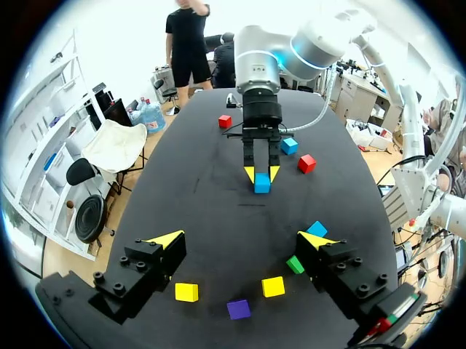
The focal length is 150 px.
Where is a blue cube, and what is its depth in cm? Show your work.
Location: (263, 179)
Opposite edges: (262, 173), (262, 193)
Size in pixels = 193 − 173 = 20 px
Physical size ≈ 4.1 cm
Distance = focal length × physical size ÷ size in pixels = 150 × 4.1 ÷ 20 = 30.8 cm
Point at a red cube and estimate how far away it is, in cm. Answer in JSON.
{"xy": [306, 163], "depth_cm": 33.2}
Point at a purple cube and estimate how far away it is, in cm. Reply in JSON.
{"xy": [238, 308], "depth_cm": 16.4}
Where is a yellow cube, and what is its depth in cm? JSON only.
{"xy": [272, 286], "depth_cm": 18.4}
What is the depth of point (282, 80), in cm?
226.4
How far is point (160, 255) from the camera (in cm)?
6.8
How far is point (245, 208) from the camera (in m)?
0.305
